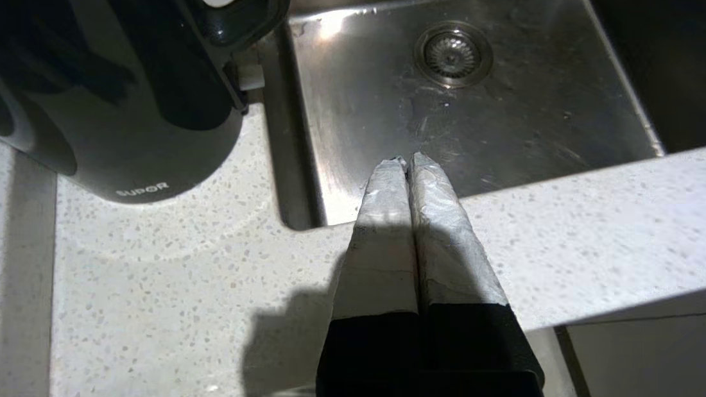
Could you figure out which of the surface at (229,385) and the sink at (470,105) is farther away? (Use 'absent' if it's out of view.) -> The sink at (470,105).
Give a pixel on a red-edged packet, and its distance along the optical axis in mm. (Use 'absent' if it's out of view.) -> absent
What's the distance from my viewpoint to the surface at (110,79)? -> 209mm.
